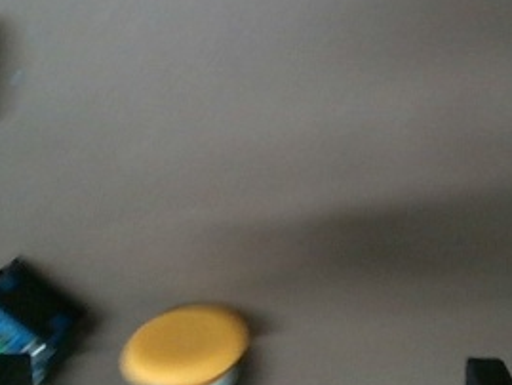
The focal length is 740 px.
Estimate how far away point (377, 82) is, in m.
0.227
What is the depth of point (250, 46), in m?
0.230
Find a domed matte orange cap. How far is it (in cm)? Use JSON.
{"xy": [193, 344], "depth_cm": 23.6}
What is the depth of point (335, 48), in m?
0.226
